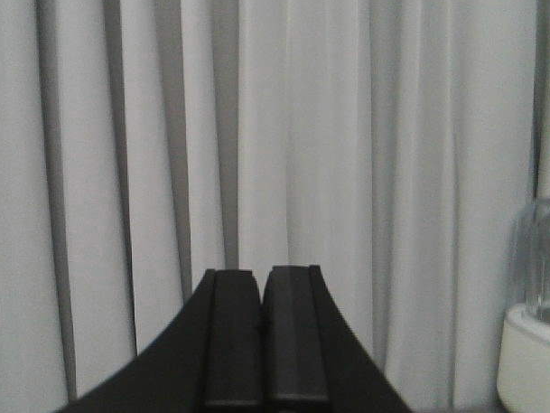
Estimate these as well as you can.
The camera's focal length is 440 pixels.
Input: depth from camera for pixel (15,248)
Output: 642 millimeters
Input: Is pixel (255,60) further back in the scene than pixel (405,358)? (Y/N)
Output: N
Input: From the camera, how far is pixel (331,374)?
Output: 76 millimeters
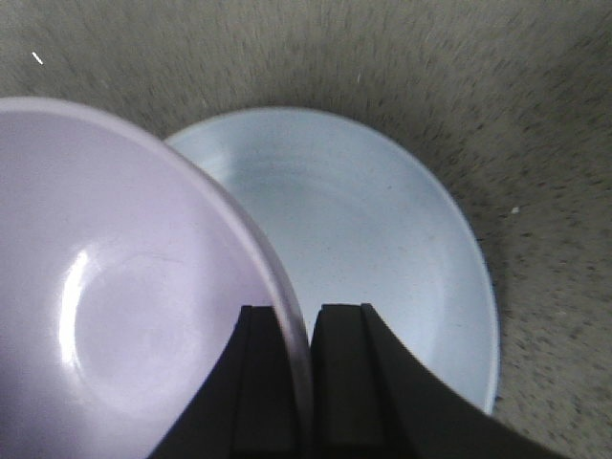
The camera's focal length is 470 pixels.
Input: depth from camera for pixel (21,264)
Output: 151 millimeters
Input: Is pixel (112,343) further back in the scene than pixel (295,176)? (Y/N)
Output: N
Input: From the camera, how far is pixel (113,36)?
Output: 337 millimeters
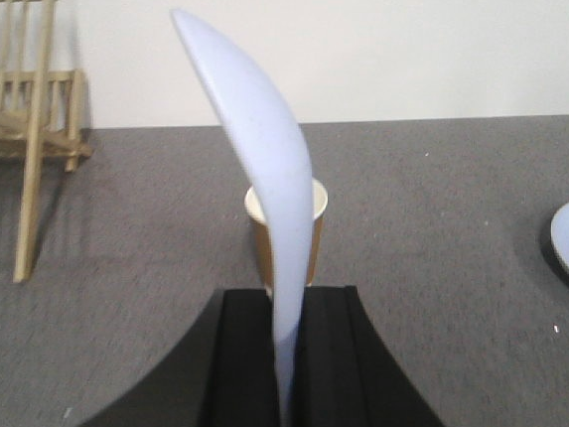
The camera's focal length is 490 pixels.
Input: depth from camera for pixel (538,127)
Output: 876 millimeters
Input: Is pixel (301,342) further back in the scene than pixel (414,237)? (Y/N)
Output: N
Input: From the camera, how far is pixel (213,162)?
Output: 808 millimeters
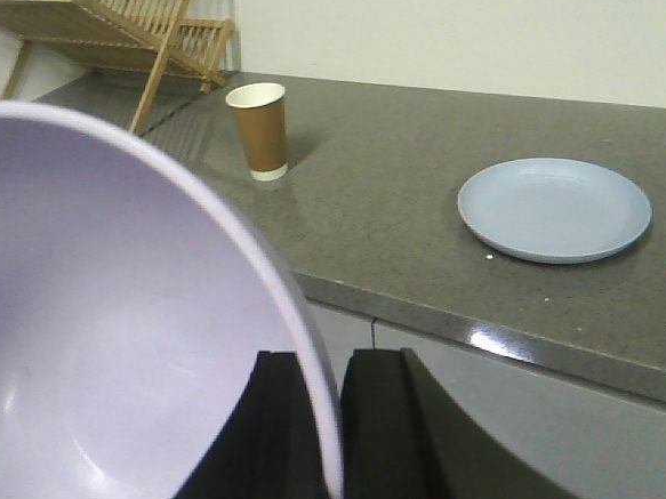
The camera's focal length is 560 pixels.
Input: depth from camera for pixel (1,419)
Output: 162 millimeters
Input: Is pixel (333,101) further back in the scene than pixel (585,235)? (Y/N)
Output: Y
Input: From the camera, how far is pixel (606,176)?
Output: 749 millimeters
